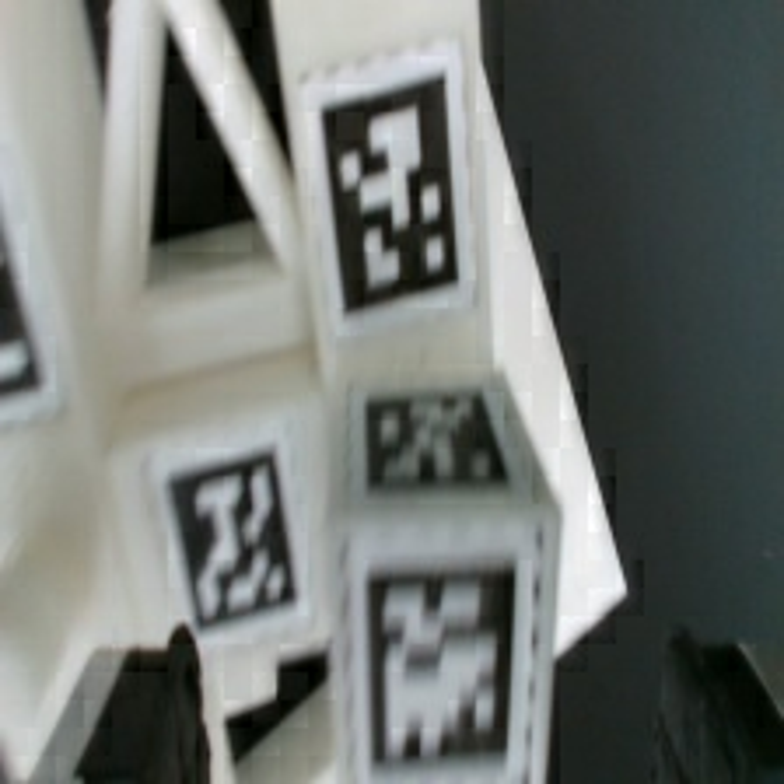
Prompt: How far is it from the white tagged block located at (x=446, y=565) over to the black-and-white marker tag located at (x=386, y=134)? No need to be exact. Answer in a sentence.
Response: Taking depth into account, the white tagged block located at (x=446, y=565) and the black-and-white marker tag located at (x=386, y=134) are 4 centimetres apart.

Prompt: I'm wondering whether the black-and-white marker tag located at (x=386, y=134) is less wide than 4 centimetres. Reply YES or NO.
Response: YES

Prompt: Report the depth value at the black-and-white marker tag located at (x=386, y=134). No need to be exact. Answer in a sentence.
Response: The black-and-white marker tag located at (x=386, y=134) lies at roughly 9 centimetres from the camera.

